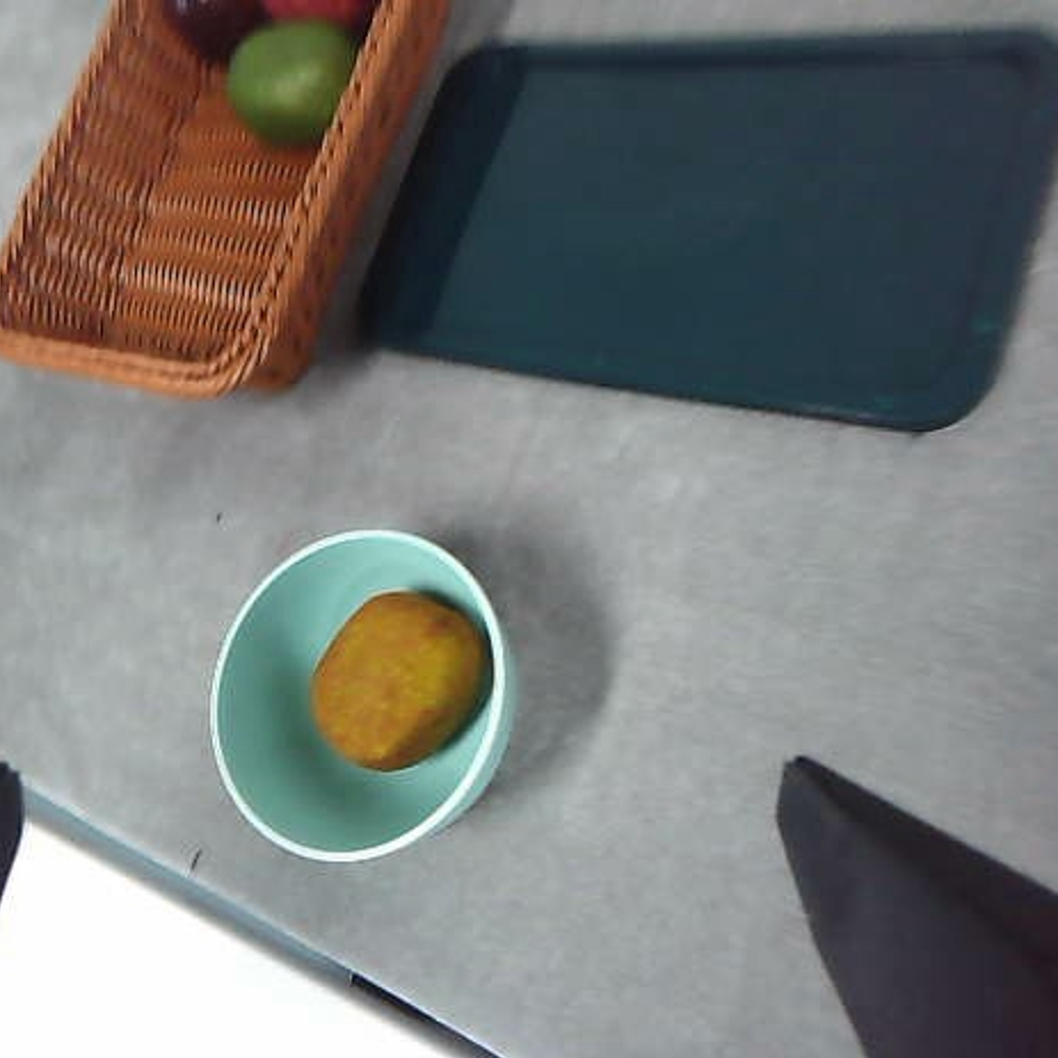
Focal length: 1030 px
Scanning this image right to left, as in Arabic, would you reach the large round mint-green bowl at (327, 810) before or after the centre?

After.

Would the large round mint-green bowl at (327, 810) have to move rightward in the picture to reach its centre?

Yes.

